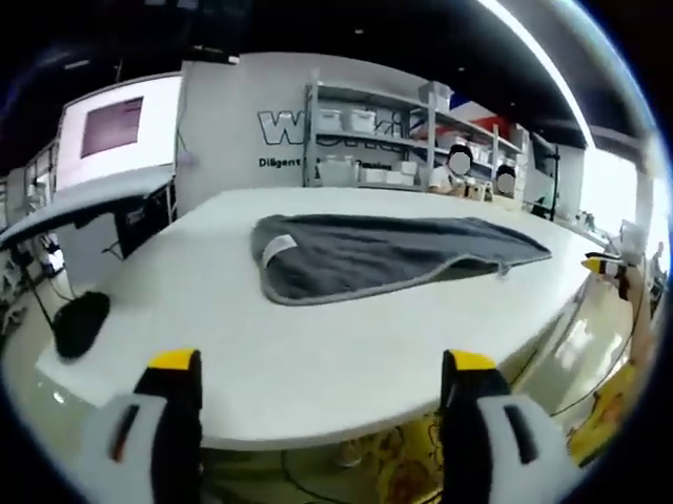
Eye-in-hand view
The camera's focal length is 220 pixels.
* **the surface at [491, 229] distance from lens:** 509 millimetres.
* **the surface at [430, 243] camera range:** 343 millimetres.
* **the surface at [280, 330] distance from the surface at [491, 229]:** 619 millimetres.
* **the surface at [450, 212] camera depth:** 728 millimetres.
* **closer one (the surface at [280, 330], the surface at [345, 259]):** The surface at [280, 330].
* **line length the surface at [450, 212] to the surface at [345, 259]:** 635 millimetres.
